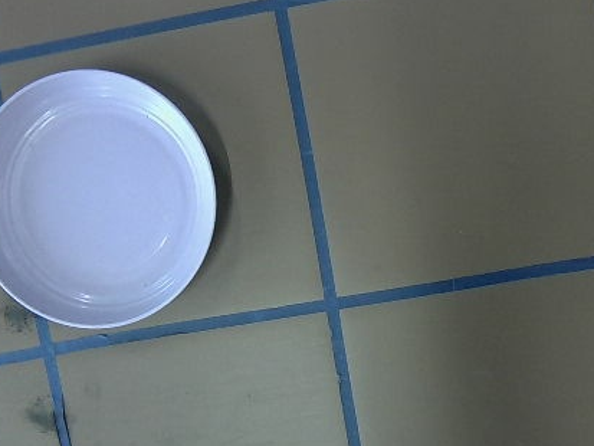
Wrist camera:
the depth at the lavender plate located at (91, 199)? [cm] 55.2 centimetres
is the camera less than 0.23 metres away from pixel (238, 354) no
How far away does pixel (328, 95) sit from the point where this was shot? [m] 0.525 metres
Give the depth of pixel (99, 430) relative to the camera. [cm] 56.1 centimetres
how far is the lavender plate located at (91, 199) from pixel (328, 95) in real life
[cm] 20.7 centimetres
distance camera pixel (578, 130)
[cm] 49.7 centimetres
